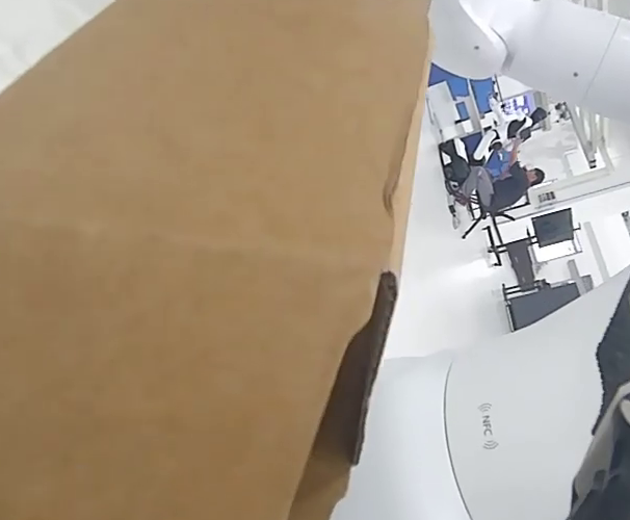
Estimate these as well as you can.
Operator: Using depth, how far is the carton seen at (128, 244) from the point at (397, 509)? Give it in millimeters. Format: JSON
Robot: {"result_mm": 432}
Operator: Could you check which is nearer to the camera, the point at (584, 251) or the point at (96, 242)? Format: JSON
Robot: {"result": "point at (96, 242)"}
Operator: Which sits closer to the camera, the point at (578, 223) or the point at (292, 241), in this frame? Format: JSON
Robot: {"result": "point at (292, 241)"}
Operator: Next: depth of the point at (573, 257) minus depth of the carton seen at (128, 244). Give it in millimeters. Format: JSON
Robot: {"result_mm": 5553}
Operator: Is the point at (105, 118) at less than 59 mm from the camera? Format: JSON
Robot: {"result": false}
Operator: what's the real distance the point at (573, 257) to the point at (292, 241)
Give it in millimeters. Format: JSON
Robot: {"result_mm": 6360}
